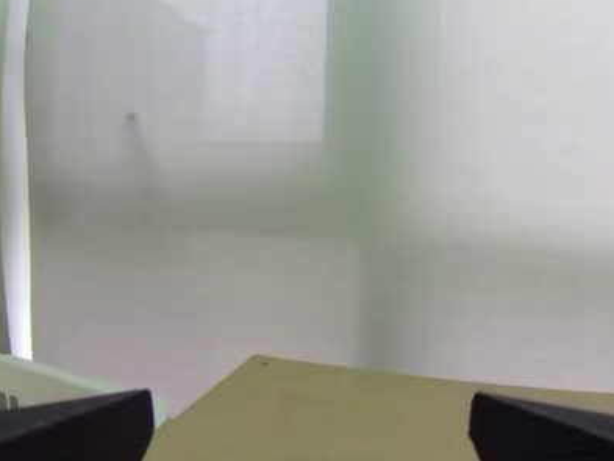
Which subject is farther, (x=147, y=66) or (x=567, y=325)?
(x=147, y=66)

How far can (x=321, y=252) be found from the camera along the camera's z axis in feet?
2.08

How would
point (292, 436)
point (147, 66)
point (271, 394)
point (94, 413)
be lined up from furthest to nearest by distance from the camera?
point (147, 66)
point (271, 394)
point (292, 436)
point (94, 413)

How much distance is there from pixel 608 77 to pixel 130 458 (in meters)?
0.62

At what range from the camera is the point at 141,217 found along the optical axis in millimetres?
683

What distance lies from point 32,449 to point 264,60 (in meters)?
0.61

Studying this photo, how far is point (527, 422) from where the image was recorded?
0.273 ft

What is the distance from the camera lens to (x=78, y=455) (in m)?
0.07

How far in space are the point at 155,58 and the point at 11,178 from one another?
29.9 centimetres

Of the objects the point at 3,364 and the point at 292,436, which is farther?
the point at 3,364

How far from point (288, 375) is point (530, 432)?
0.48 metres

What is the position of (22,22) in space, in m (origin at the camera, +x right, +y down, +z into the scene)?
(-0.436, -0.328, 0.706)

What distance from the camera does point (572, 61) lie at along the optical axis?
0.54 m

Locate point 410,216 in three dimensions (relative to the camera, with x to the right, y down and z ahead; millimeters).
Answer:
(117, -17, 607)

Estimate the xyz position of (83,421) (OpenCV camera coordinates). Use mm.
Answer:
(-36, 30, 76)

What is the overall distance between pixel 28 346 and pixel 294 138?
53.9 centimetres

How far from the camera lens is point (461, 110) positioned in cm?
57.9

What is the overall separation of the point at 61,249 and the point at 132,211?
0.14 m

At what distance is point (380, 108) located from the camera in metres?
0.60

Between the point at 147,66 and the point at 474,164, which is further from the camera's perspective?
the point at 147,66

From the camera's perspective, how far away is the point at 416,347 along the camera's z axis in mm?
621

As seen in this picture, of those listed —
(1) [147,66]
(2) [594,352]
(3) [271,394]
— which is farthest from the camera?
(1) [147,66]

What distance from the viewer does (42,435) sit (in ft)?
0.21
